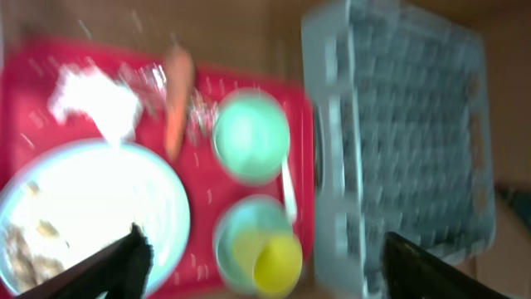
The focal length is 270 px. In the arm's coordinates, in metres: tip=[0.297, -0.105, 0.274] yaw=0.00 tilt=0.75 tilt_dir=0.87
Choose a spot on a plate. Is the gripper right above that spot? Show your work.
Plate: at (96, 179)
Going straight down, the gripper lands at: (150, 193)
Error right in the image: about -0.058 m
Error up in the image: about 0.017 m
Image right, in the arm's axes = (cos(yaw), sin(yaw)) = (cos(0.00), sin(0.00)) = (1.000, 0.000)
Image up, in the arm's axes = (-sin(yaw), cos(yaw)) = (0.000, 1.000)
Move = error right * image right + error up * image up = -0.058 * (1.000, 0.000) + 0.017 * (0.000, 1.000) = (-0.058, 0.017) m
Target = tip + move = (0.297, -0.105) + (-0.058, 0.017) = (0.239, -0.088) m
Distance to move = sqrt((-0.058)^2 + 0.017^2) = 0.060 m
Lined up (within 0.02 m)? 0.060 >= 0.02, so no
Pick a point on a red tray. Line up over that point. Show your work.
Red tray: at (31, 134)
Going straight down, the gripper lands at: (150, 193)
Error right in the image: about -0.118 m
Error up in the image: about 0.065 m
Image right, in the arm's axes = (cos(yaw), sin(yaw)) = (cos(0.00), sin(0.00)) = (1.000, 0.000)
Image up, in the arm's axes = (-sin(yaw), cos(yaw)) = (0.000, 1.000)
Move = error right * image right + error up * image up = -0.118 * (1.000, 0.000) + 0.065 * (0.000, 1.000) = (-0.118, 0.065) m
Target = tip + move = (0.297, -0.105) + (-0.118, 0.065) = (0.179, -0.040) m
Distance to move = sqrt((-0.118)^2 + 0.065^2) = 0.135 m
Already lined up (within 0.02 m)? 0.135 >= 0.02, so no
